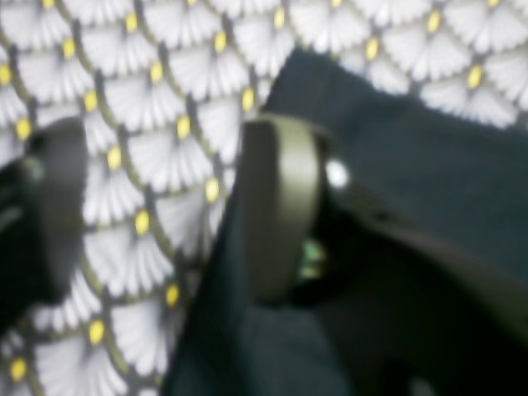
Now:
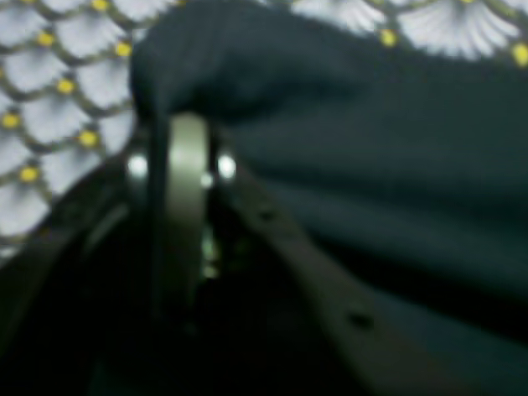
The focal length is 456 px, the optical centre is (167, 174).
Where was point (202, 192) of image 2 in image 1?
moved
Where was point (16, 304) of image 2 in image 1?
on the gripper
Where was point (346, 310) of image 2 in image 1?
on the gripper
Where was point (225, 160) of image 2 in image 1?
moved
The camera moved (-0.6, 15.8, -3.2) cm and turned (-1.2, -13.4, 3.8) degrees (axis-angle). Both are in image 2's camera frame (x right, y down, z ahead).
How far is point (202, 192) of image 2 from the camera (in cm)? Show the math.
Match in image 1: it moved, so can't triangulate
Estimated depth: about 9.8 cm
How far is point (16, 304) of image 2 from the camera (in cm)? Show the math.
Match in image 1: it moves with the camera, so can't triangulate
Estimated depth: about 6.4 cm
